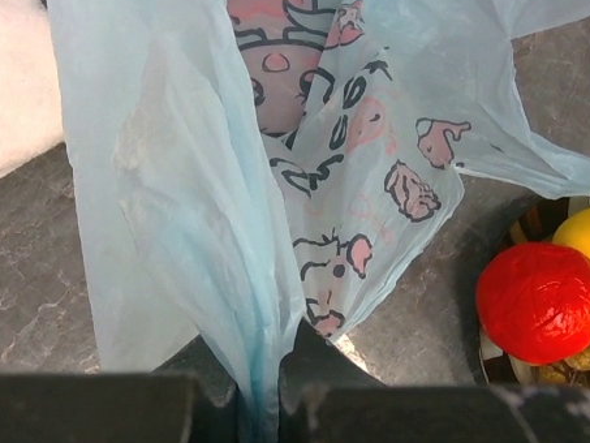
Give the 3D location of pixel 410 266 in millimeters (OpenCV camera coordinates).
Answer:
(87, 34, 393)

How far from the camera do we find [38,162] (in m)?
0.334

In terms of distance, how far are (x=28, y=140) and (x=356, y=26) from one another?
0.229 metres

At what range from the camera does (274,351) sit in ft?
0.302

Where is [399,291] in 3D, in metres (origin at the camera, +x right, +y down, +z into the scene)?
(0.078, 0.052, 0.388)

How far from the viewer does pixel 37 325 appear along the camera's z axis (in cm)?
32.3

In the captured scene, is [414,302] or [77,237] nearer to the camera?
[77,237]

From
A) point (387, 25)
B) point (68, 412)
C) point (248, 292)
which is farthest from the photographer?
point (387, 25)

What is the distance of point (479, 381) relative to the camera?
15.59 inches

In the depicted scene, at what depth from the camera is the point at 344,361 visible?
90 mm

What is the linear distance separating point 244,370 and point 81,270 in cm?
28.3

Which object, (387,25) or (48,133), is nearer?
(48,133)

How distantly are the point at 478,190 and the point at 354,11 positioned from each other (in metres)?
0.170

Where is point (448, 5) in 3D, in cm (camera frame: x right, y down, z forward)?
(10.4, -14.6, 35.0)

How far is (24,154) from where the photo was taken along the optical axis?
306 millimetres

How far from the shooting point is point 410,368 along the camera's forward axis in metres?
0.383

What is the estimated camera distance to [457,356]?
15.48 inches

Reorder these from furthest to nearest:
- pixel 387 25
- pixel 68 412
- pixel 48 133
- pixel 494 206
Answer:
pixel 494 206
pixel 387 25
pixel 48 133
pixel 68 412

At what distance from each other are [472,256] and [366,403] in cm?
39.5

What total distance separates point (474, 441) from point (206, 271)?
69mm

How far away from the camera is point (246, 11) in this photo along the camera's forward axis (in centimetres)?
38.1

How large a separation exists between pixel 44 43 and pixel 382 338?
0.992 ft

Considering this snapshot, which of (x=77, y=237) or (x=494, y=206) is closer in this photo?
(x=77, y=237)
